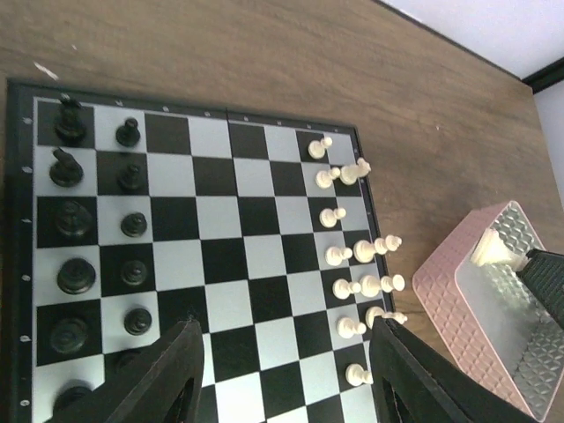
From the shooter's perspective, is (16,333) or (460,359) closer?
(16,333)

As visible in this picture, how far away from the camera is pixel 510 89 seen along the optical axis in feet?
1.961

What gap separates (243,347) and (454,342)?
0.230 meters

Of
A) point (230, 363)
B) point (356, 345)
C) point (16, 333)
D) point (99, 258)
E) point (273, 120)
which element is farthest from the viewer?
point (273, 120)

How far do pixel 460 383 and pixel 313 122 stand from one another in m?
0.288

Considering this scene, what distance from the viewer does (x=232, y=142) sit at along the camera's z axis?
0.904ft

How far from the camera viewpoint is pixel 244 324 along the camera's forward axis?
0.242 m

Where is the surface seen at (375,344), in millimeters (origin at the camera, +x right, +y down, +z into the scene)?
(24, 34, 92)

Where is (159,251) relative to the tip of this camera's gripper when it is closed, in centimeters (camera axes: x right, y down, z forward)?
(-8.3, -1.0, 13.1)

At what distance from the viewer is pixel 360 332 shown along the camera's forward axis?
0.262 m

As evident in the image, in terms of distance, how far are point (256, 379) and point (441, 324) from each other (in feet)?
0.691

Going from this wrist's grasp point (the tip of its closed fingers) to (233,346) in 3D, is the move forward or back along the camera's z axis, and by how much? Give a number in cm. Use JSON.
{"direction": "forward", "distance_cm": 13.8}

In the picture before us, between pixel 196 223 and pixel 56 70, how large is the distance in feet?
0.475

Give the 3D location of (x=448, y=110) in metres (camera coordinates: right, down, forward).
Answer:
(0.229, -0.145, 0.480)

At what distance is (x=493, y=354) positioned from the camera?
31.7cm

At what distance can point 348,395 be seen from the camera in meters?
0.267

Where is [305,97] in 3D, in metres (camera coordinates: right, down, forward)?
(0.020, -0.119, 0.351)

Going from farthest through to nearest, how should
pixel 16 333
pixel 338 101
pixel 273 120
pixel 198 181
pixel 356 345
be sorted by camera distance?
pixel 338 101
pixel 273 120
pixel 356 345
pixel 198 181
pixel 16 333

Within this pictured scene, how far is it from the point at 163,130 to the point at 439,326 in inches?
12.53

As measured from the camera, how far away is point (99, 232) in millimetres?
211

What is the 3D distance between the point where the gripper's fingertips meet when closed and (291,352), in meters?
0.171

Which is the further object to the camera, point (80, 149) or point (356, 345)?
point (356, 345)

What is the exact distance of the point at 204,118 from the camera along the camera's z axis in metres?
0.269

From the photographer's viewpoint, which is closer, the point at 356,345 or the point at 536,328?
the point at 356,345

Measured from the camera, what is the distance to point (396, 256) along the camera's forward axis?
35.5 centimetres

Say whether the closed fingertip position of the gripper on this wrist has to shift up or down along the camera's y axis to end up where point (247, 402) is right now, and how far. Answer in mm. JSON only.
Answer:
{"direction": "down", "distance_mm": 90}

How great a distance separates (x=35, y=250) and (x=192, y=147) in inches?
4.70
